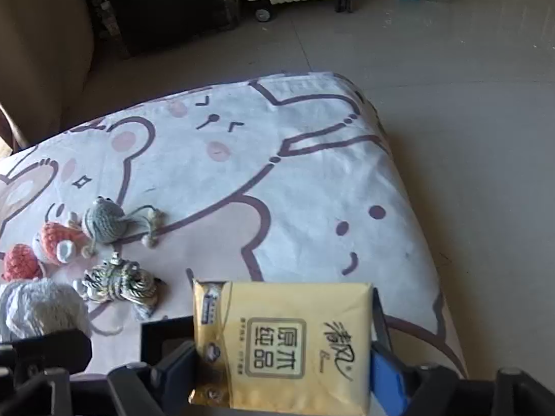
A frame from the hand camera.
I'd like to know the width of the yellow tissue packet. Answer: 6.0 cm
Checking: how far is the yellow tissue packet from my camera right now? Answer: 12.5 cm
